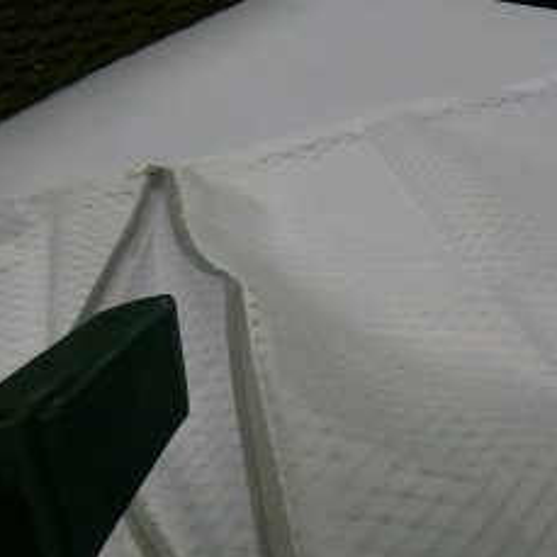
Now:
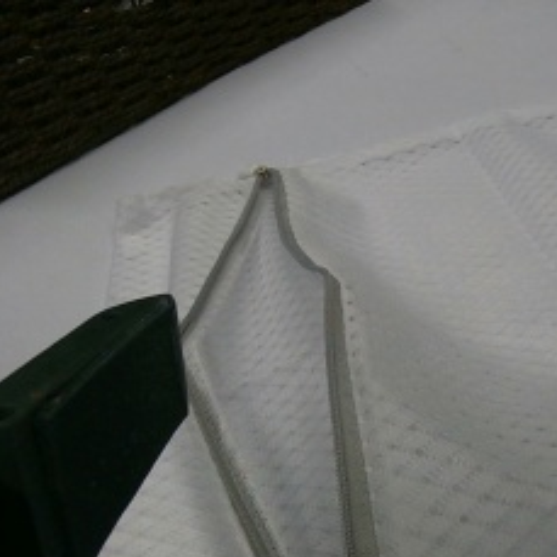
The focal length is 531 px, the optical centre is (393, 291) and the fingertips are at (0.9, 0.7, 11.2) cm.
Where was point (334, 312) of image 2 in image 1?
[237, 316]
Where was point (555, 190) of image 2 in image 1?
[457, 183]
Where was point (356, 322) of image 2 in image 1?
[261, 325]
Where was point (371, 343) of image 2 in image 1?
[278, 347]
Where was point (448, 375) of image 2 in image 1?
[361, 374]
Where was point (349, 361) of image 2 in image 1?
[255, 367]
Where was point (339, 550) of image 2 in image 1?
out of view
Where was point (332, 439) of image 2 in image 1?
[241, 450]
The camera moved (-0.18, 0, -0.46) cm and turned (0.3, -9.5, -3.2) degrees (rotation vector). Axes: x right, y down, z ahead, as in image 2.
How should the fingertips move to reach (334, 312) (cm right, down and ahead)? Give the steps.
Same point in image 1: (237, 316)
Lens distortion: small
Without the rotation = (237, 316) rotated by (-0.3, 9.5, 3.2) degrees = (328, 312)
Shift in x = 328 - 334 = -6 px, too small to triangulate
Estimated depth ~ 20.8 cm
Right of the camera = (x - centre x) * depth / focal length = (334 - 393) * 20.8 / 531 = -2.3 cm
Down from the camera = (y - centre y) * depth / focal length = (312 - 291) * 20.8 / 531 = 0.8 cm
Offset = (right, down, depth) - fingertips = (-2.3, 0.8, 20.8) - (0.9, 0.7, 11.2) = (-3.2, 0.1, 9.6) cm
Between the fingers? no
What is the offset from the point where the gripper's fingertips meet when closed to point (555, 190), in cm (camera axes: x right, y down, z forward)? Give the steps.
Same point in image 1: (457, 183)
Lens distortion: small
Without the rotation = (457, 183) rotated by (-0.3, 9.5, 3.2) degrees = (555, 188)
Shift in y = 188 - 190 = -2 px, too small to triangulate
Estimated depth ~ 25.5 cm
Right of the camera = (x - centre x) * depth / focal length = (555 - 393) * 25.5 / 531 = 7.8 cm
Down from the camera = (y - centre y) * depth / focal length = (190 - 291) * 25.5 / 531 = -4.9 cm
Offset = (right, down, depth) - fingertips = (7.8, -4.9, 25.5) - (0.9, 0.7, 11.2) = (6.9, -5.6, 14.3) cm
Between the fingers? no
